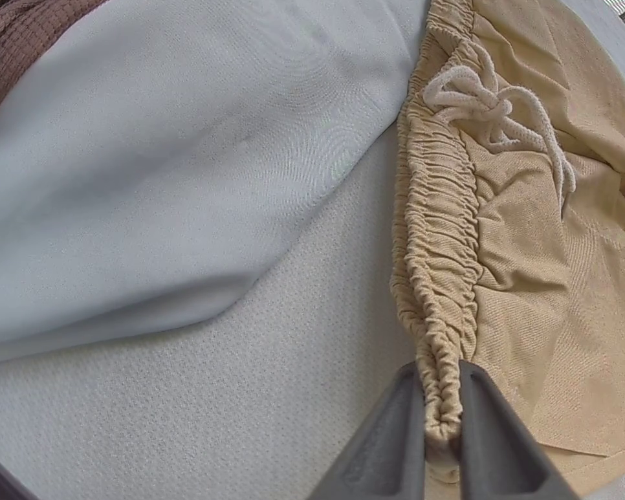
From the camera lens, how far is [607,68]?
0.600ft

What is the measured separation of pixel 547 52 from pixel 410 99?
112mm

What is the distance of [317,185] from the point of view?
4.93 inches

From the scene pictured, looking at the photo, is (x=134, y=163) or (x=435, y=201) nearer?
(x=134, y=163)

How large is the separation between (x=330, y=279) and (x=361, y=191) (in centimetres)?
4.2

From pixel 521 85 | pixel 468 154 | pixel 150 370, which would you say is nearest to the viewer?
pixel 150 370

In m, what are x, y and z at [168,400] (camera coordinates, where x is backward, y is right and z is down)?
(-0.101, -0.045, 0.045)

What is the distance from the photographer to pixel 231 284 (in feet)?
0.361

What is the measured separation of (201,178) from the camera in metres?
0.101

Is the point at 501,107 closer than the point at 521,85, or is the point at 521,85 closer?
the point at 501,107

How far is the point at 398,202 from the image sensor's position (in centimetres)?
12.2

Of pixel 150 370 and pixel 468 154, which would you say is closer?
pixel 150 370

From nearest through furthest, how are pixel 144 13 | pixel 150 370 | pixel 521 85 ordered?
pixel 144 13
pixel 150 370
pixel 521 85

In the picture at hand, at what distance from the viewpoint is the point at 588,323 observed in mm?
153

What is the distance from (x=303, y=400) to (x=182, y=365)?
3.9 cm

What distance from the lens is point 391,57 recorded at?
0.138 m

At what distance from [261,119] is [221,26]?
3.2 cm

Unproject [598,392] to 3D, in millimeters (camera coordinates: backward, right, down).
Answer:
(-140, 152, 92)

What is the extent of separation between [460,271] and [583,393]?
12.3 cm

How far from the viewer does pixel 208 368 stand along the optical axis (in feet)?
0.353

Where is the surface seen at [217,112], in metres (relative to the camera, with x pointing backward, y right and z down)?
(-0.099, -0.030, -0.040)

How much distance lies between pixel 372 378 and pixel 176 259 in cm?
7.7

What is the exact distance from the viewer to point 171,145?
0.308 feet
